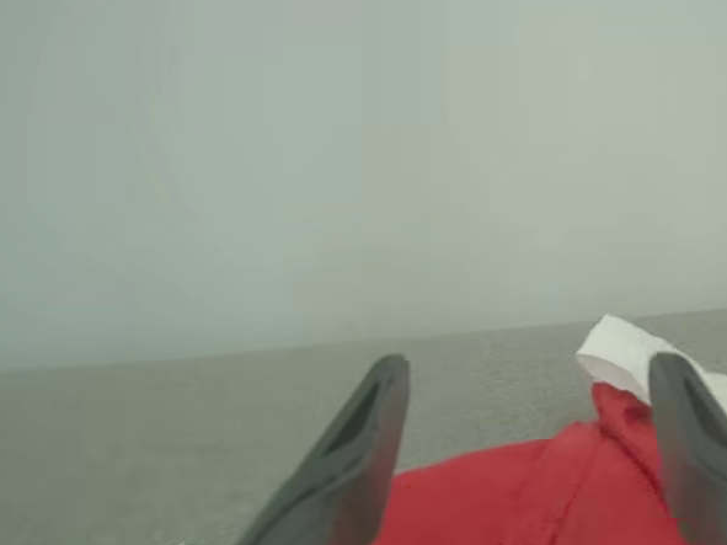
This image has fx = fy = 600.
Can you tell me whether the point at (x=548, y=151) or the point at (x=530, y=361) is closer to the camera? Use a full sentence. Comparing the point at (x=548, y=151) with the point at (x=530, y=361), the nearer to the camera is the point at (x=530, y=361).
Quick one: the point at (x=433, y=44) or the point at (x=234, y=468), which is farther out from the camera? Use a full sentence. Between the point at (x=234, y=468) and the point at (x=433, y=44), the more distant from the lens is the point at (x=433, y=44).
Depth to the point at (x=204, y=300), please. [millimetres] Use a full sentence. The camera sees the point at (x=204, y=300) at a depth of 539 millimeters.
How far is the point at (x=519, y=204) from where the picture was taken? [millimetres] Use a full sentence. In camera coordinates, the point at (x=519, y=204) has a depth of 538 millimeters.
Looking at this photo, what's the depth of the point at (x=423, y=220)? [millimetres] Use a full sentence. The point at (x=423, y=220) appears at a camera distance of 534 millimeters.
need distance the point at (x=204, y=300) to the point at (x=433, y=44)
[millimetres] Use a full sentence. The 3D distance between the point at (x=204, y=300) and the point at (x=433, y=44) comes to 275 millimeters.
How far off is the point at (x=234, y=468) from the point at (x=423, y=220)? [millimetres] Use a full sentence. A straight line from the point at (x=423, y=220) to the point at (x=234, y=468) would be 308 millimeters long.
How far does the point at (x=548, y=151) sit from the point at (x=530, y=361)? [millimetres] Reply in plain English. Straight-line distance, the point at (x=530, y=361) to the point at (x=548, y=151): 235 millimeters.
